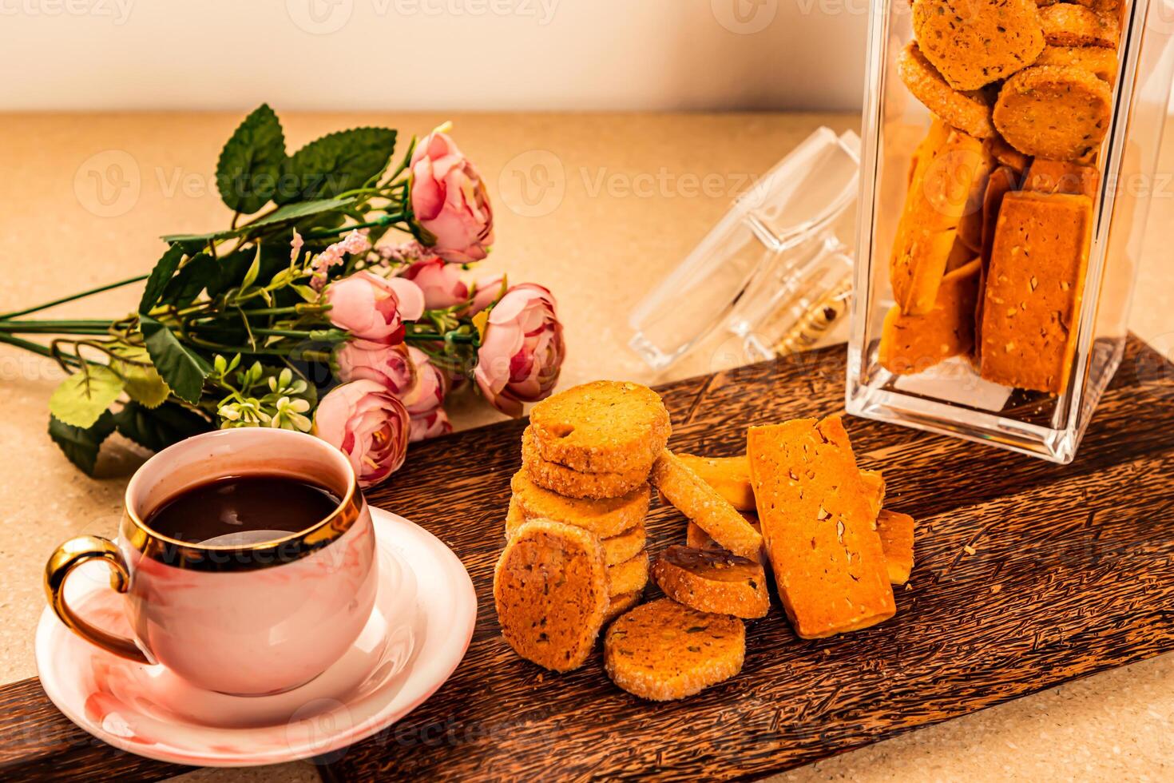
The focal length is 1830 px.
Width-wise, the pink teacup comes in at 8 centimeters.
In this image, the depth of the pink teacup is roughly 53 centimeters.
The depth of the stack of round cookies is 59 centimeters.
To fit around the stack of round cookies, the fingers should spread 5 centimeters.
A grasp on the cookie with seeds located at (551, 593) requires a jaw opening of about 5 centimeters.
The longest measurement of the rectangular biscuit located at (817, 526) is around 7 centimeters.
